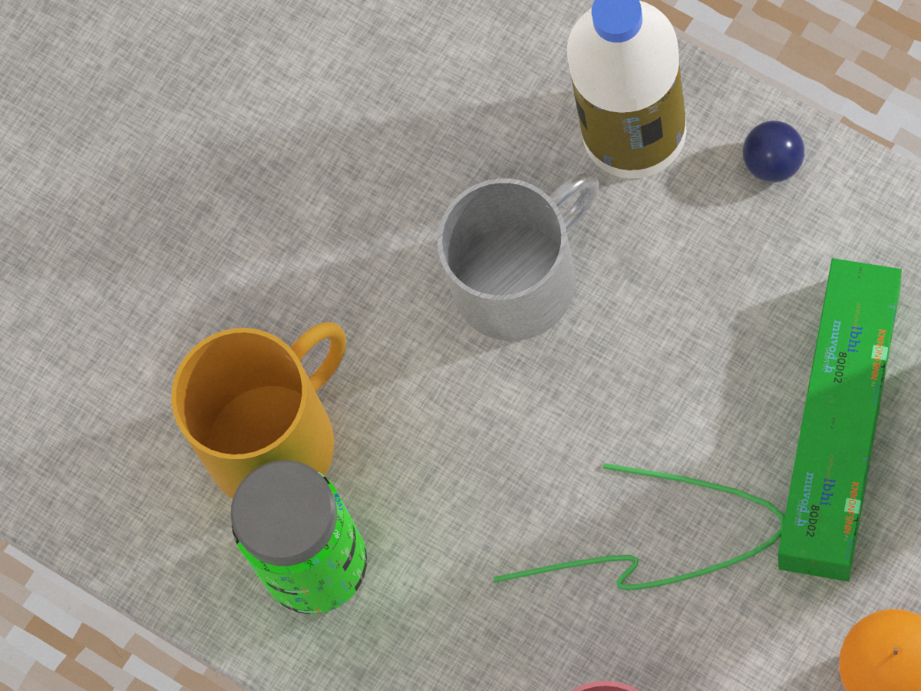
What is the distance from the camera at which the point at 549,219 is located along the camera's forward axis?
2000 mm

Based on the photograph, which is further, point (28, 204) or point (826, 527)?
point (28, 204)

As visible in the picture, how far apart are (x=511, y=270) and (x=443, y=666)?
0.26m

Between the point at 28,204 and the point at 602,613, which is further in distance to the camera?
the point at 28,204

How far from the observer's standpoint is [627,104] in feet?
6.34

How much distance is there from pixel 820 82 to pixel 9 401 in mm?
1133

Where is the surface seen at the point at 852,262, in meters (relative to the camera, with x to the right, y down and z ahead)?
(0.245, -0.052, 1.974)

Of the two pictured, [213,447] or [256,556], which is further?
[213,447]

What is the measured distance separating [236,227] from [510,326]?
0.20 m

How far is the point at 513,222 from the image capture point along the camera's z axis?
2037 mm

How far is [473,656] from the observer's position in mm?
1961

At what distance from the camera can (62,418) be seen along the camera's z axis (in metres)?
2.04

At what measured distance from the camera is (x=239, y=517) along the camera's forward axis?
1.87 metres

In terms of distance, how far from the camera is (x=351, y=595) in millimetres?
1972

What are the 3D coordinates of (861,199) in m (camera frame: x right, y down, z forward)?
(0.258, -0.094, 2.028)

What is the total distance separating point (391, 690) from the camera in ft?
6.43

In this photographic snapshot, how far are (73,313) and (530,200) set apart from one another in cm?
31.4
